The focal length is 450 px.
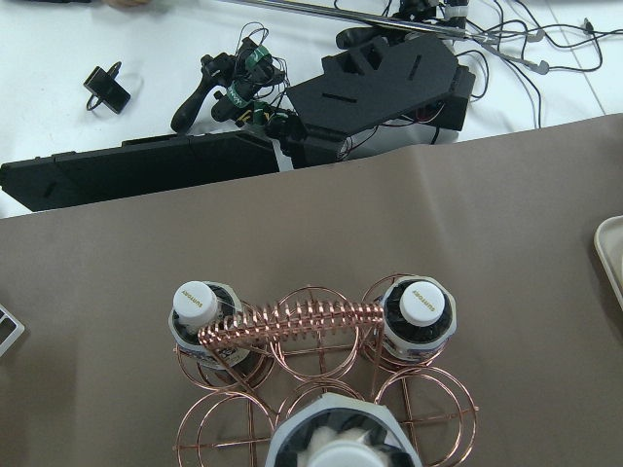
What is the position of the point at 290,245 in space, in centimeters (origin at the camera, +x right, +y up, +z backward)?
(-2.8, -1.2, -58.4)

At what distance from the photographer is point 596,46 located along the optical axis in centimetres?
79.3

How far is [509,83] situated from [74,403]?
81.0cm

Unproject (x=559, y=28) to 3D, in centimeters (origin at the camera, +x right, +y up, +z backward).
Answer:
(44.7, 37.5, -81.5)

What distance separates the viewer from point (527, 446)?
1.551 ft

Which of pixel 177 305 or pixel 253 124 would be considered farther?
pixel 253 124

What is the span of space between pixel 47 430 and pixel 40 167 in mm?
336

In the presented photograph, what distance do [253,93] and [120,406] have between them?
0.47m

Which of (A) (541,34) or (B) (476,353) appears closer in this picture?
(B) (476,353)

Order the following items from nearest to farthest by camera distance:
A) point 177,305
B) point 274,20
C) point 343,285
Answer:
1. point 177,305
2. point 343,285
3. point 274,20

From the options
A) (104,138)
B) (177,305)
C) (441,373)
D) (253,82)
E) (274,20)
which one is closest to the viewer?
(177,305)

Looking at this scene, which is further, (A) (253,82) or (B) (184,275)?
(A) (253,82)

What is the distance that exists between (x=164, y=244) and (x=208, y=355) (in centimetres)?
26.6

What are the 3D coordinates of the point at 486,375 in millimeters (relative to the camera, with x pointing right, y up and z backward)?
(194, -155, -504)

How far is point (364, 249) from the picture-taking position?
57.4 cm

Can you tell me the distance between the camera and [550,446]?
47.1cm

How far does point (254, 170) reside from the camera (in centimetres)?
66.9

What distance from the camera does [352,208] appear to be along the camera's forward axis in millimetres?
597

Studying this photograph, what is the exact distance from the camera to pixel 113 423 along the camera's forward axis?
51.4cm

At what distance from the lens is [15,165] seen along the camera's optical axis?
0.61m

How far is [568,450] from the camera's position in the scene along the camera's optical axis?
1.535 feet

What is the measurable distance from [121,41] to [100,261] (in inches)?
20.53

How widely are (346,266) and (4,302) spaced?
0.44m
